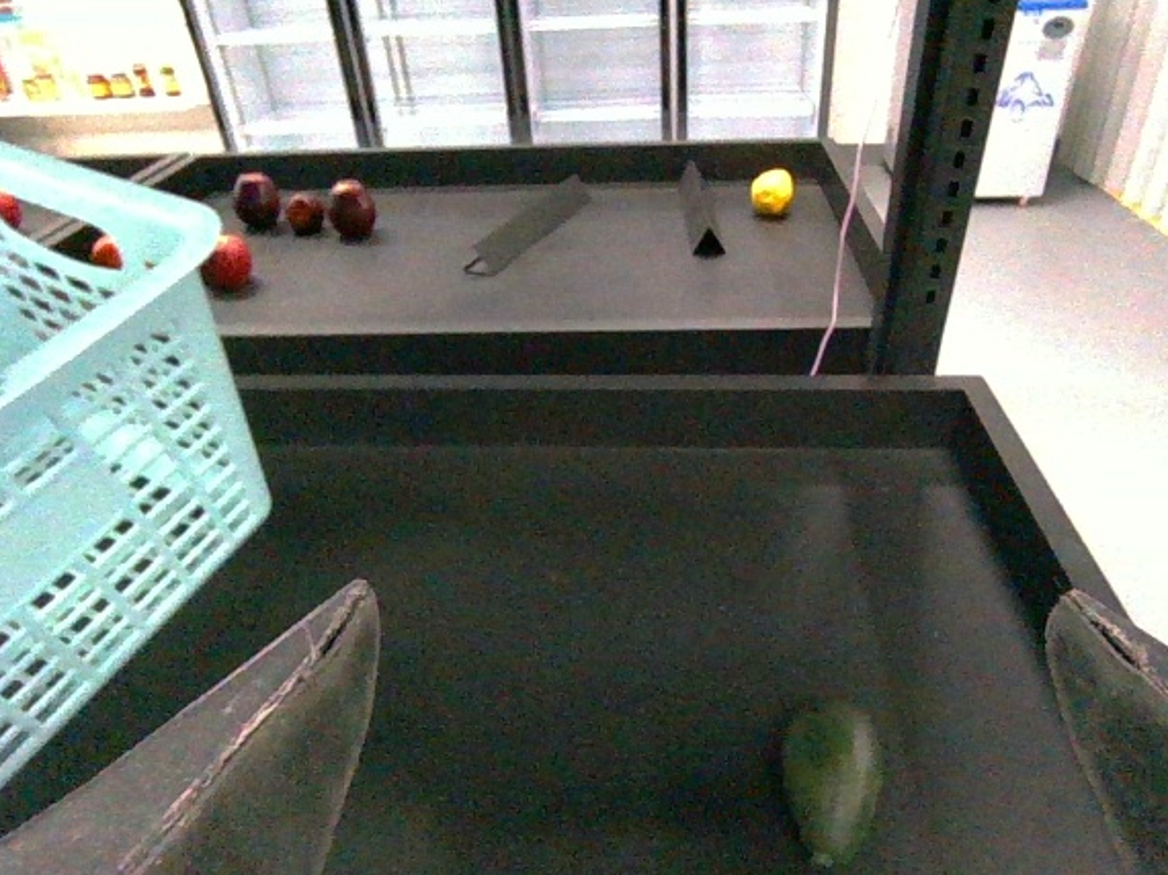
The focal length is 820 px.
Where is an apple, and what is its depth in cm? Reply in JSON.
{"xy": [351, 210], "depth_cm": 124.4}
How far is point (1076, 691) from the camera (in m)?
0.094
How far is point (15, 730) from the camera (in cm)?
35.1
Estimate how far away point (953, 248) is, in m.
0.726
